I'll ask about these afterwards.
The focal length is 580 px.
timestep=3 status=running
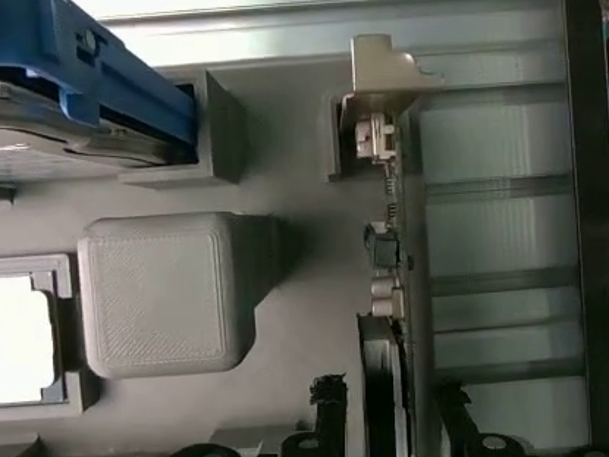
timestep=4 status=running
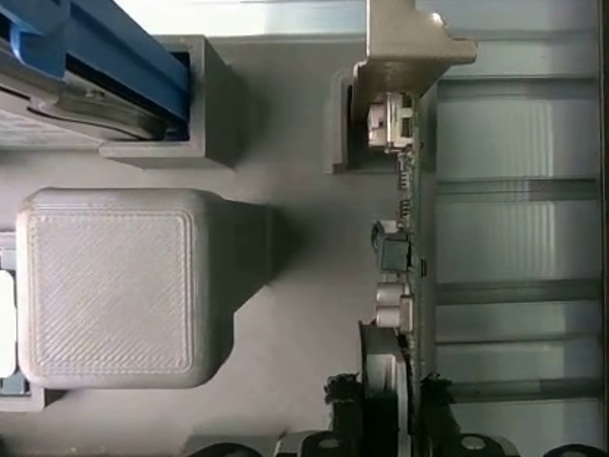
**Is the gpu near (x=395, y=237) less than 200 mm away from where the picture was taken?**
Yes

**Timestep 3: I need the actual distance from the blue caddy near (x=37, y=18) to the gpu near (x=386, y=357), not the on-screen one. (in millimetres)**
The distance is about 119 mm.

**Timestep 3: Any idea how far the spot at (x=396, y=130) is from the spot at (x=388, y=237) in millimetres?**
I get 32 mm.

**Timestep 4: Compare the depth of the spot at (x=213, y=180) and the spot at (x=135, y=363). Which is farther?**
The farther one is the spot at (x=213, y=180).

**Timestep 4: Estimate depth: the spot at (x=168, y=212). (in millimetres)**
Roughly 82 mm from the viewpoint.

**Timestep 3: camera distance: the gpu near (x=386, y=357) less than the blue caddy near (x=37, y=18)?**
No

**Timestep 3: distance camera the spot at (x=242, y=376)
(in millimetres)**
It's about 246 mm away.

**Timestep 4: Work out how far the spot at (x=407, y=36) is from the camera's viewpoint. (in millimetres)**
Maybe 99 mm.

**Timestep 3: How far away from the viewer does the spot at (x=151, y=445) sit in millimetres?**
I'd estimate 248 mm.

